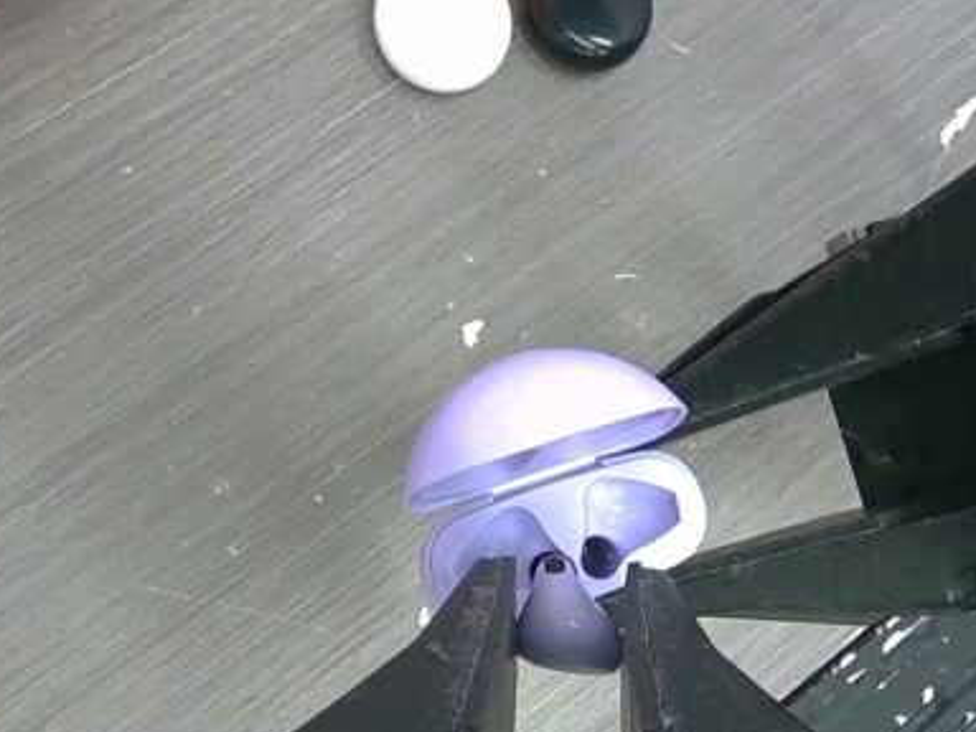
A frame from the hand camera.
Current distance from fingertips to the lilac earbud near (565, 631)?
~7 mm

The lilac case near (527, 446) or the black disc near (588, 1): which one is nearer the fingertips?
the lilac case

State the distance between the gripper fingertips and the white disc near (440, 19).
~276 mm

